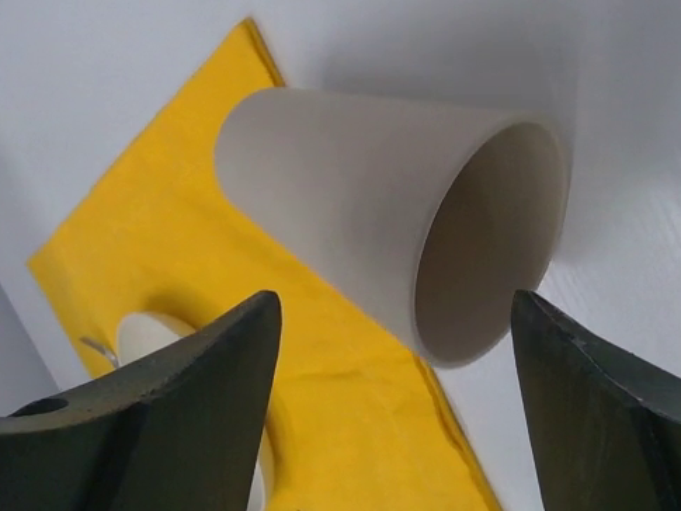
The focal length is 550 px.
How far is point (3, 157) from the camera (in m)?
0.58
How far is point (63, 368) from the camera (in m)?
0.74
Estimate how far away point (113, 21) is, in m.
0.35
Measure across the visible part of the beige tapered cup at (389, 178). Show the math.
True span ≈ 6.7 cm
Opposite edges: (374, 319), (398, 100)
Span in pixels = √((398 - 374)² + (319 - 100)²) = 220 px
